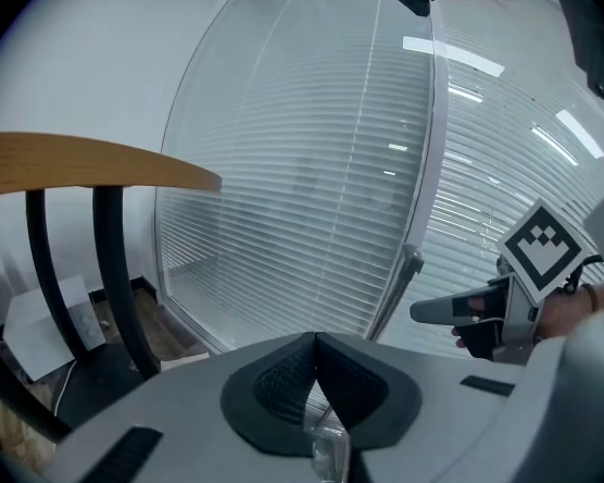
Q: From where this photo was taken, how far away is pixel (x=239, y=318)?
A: 0.56m or so.
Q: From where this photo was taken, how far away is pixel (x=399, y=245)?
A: 0.31m or so.
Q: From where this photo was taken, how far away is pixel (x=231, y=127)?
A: 0.45m or so.
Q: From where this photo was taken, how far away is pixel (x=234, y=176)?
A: 0.47m or so.
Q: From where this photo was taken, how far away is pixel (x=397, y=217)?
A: 0.30m or so.
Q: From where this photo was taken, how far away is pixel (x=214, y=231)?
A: 0.53m or so.
